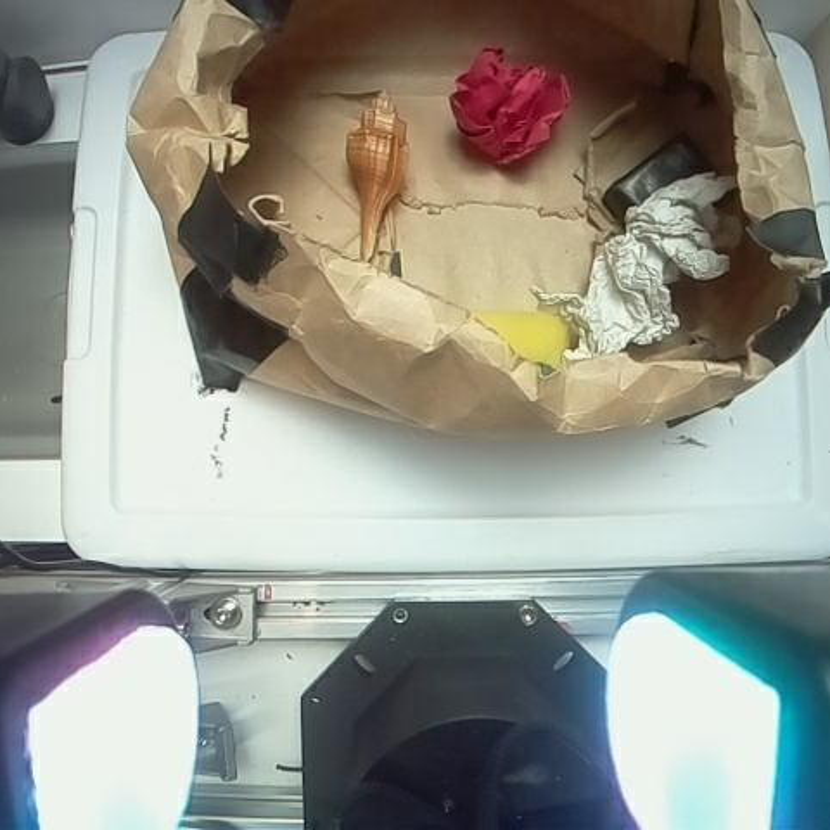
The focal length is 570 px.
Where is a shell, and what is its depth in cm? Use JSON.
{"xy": [377, 165], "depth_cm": 28.1}
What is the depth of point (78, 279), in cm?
30.4
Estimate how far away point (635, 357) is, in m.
0.28
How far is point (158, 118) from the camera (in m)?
0.21
